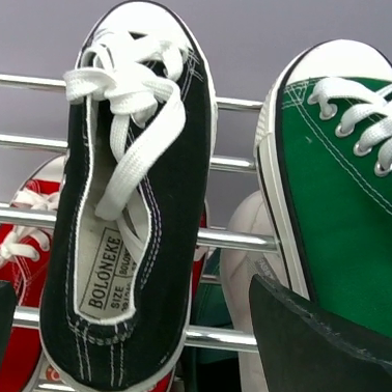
Relative to the end effector, the red sneakers at (22,350) falls on the left.
The gap from the gripper tips to the green sneakers at (341,209) is around 0.105 metres.
